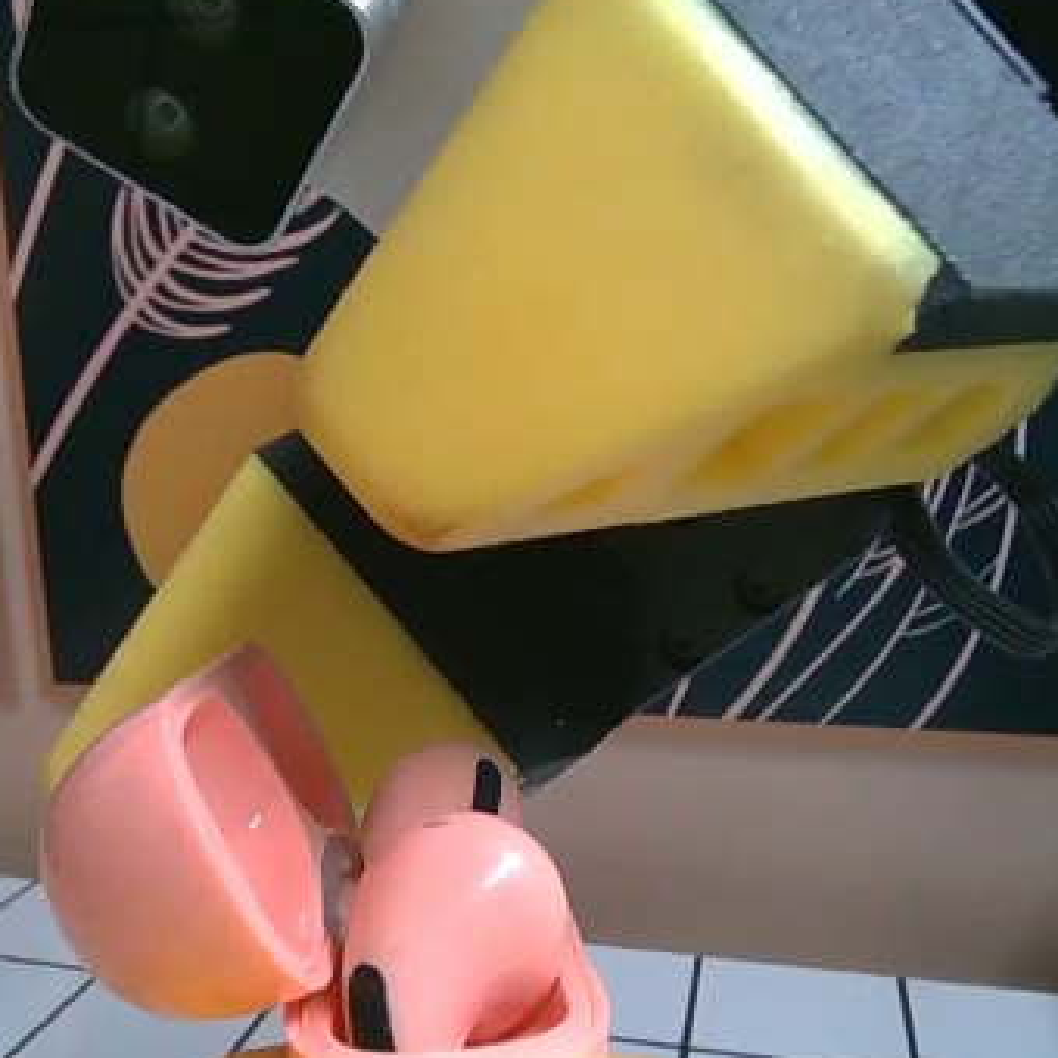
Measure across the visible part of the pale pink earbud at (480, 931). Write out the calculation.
Real size ~ 1.5 cm
Edge pixels: (346, 931), (571, 931)
Size in pixels = 571 - 346 = 225 px
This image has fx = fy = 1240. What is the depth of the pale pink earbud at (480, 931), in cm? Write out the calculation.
Depth = focal length * real size / size in pixels = 1240 * 1.5 / 225 = 8.3 cm
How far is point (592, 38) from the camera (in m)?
0.076
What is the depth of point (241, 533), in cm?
16.0
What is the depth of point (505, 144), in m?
0.077
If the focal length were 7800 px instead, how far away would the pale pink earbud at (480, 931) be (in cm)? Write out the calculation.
Depth = focal length * real size / size in pixels = 7800 * 1.5 / 225 = 52.0 cm
